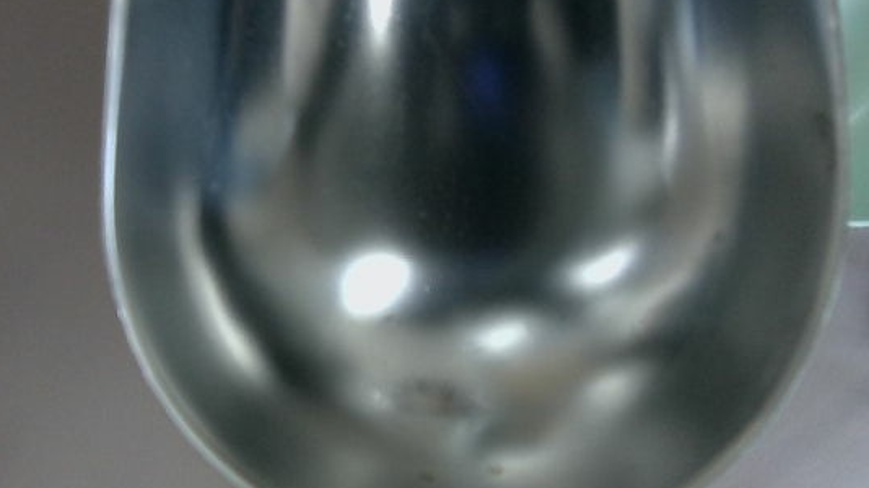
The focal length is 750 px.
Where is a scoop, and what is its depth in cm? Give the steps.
Position in the image: (474, 215)
Edges: (109, 264), (834, 264)
Span in pixels = 834 − 109 = 725 px
Actual span ≈ 13.2 cm
Distance from the camera = focal length × actual span / span in pixels = 750 × 13.2 / 725 = 13.7 cm
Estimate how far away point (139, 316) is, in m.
0.134
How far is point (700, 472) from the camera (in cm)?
12.4
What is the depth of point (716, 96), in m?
0.139
